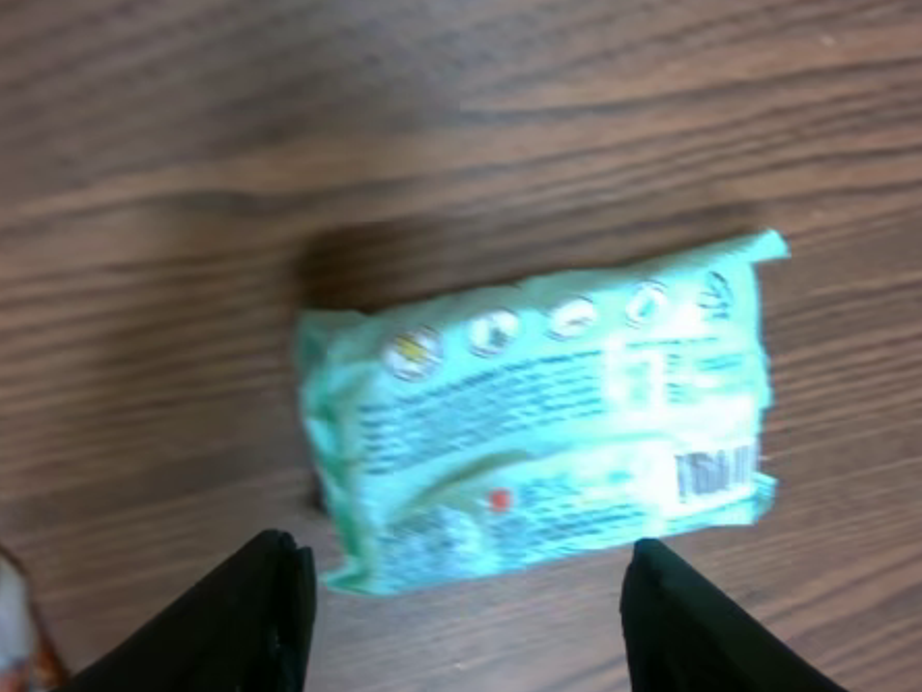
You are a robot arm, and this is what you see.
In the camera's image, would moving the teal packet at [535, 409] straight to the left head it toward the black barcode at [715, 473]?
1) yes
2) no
2
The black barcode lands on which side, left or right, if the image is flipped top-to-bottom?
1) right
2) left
1
